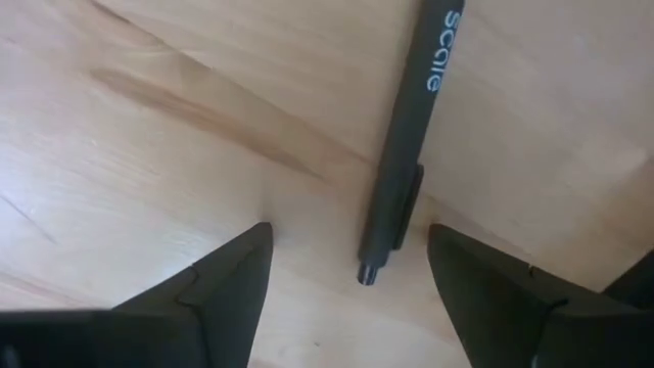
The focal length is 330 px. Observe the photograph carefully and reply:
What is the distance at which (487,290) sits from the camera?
7.3 centimetres

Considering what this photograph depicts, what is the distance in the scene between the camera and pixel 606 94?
0.302ft

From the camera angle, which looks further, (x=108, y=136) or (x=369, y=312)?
(x=369, y=312)

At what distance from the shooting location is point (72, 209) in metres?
0.106

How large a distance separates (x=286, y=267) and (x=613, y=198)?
0.114 meters

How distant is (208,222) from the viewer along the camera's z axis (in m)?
0.111

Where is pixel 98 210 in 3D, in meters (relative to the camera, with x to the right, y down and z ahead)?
(-0.073, 0.009, 0.106)

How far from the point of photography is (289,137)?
98mm

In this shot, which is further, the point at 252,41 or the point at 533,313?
the point at 252,41

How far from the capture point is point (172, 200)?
0.106m

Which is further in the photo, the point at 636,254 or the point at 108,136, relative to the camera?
the point at 636,254

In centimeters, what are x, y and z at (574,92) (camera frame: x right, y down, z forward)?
(7.0, -2.5, 9.2)

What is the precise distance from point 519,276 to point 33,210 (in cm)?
13.9

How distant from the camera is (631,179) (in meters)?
0.106

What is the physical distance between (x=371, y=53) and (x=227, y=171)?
5.4cm

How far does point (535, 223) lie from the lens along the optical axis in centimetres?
11.4

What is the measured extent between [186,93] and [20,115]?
0.153 ft

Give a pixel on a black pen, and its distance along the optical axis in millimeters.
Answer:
[404,153], 97 millimeters
